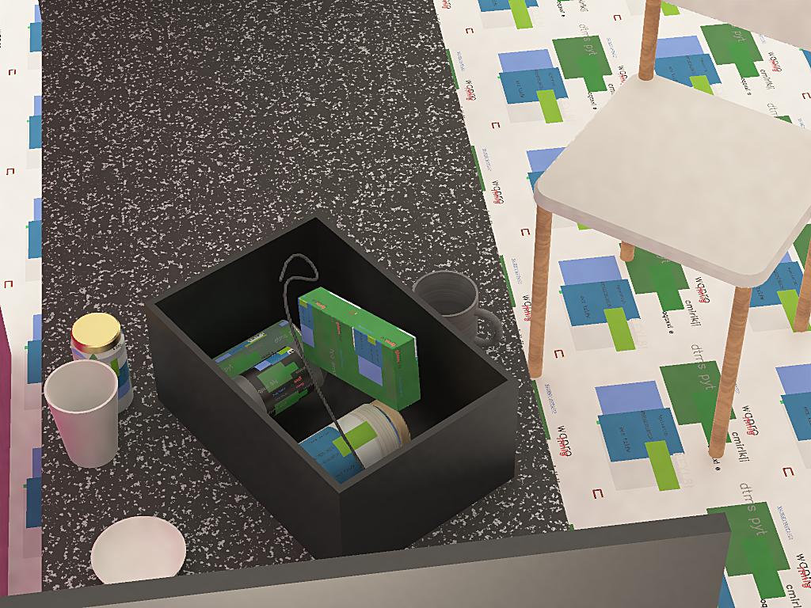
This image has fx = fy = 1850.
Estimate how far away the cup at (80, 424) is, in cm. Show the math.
Actual size ~ 13.1 cm
Opposite edges: (80, 359), (80, 466)
Size in pixels = 466 - 359 = 107 px
Depth = focal length * actual size / size in pixels = 1850 * 13.1 / 107 = 226.5 cm
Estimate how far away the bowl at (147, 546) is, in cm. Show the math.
Actual size ~ 10.7 cm
Opposite edges: (91, 553), (184, 543)
Size in pixels = sqrt((184 - 91)**2 + (553 - 543)**2) = 94 px
Depth = focal length * actual size / size in pixels = 1850 * 10.7 / 94 = 210.6 cm
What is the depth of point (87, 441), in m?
2.196
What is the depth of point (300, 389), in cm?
223.6
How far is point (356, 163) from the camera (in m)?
2.643
